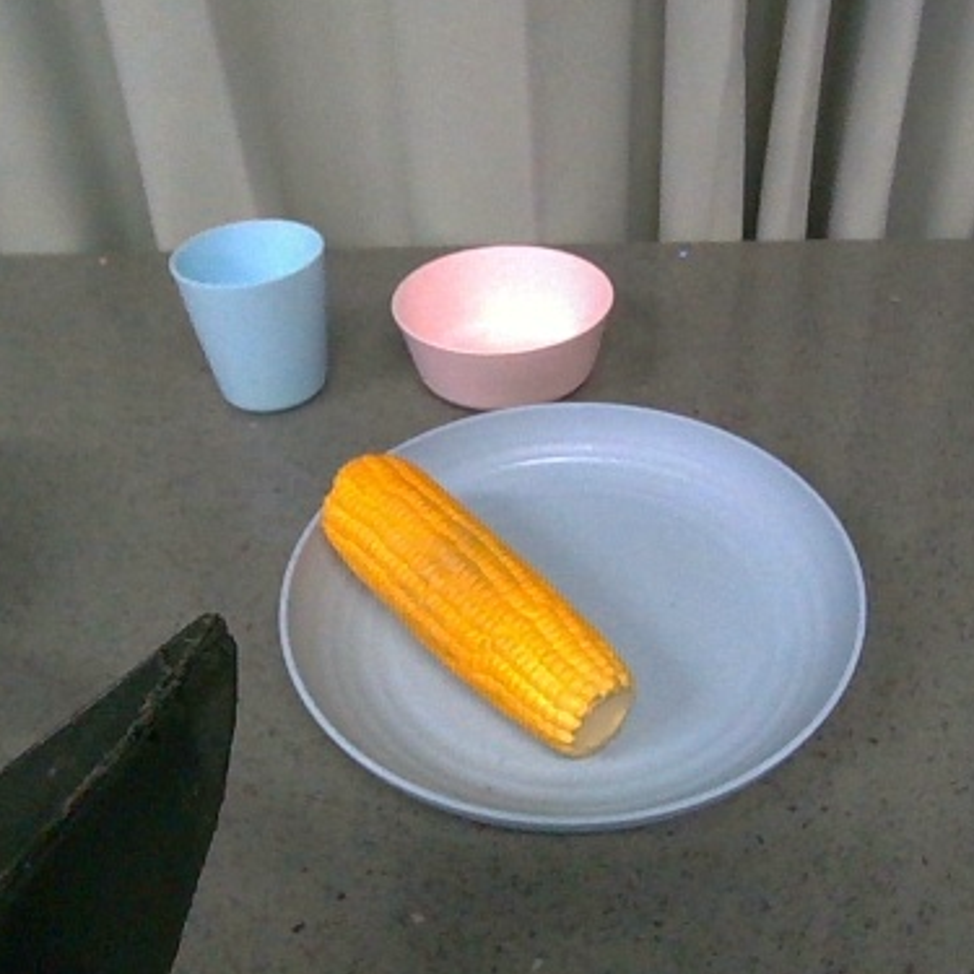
Q1. Would moving the gripper to the right take it toward the plate at pixel [681, 536]? Answer yes or no.
A1. yes

Q2. left or right: which way does the plate at pixel [681, 536] go to reach the corn at pixel [474, 601]?
A2. left

